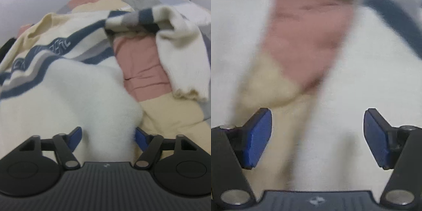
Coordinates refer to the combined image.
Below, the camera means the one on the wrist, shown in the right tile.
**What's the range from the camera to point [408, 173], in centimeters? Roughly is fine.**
8 centimeters from the camera.

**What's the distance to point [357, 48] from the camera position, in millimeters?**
Point [357, 48] sits about 222 millimeters away.

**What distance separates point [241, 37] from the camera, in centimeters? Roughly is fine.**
Somewhere near 17 centimeters.

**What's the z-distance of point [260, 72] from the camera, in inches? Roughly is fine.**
Somewhere near 7 inches.

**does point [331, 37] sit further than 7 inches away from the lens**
yes

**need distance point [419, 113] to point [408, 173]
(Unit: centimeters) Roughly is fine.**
Around 16 centimeters, point to point.

